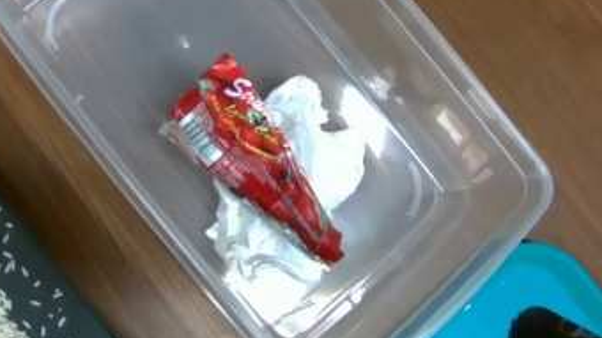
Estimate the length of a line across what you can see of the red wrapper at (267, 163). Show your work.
Physical size ≈ 12.4 cm
Edge pixels: (192, 88), (341, 237)
Size in the image = √((341 - 192)² + (237 - 88)²) = 211 px
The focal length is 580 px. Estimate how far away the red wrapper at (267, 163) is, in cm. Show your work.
Depth = focal length · physical size / size in the image = 580 · 12.4 / 211 = 34.1 cm
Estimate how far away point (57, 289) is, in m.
0.37
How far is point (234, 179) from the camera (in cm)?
34.0
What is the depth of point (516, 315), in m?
0.41
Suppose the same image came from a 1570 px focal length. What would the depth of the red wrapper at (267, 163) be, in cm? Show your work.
Depth = focal length · physical size / size in the image = 1570 · 12.4 / 211 = 92.3 cm
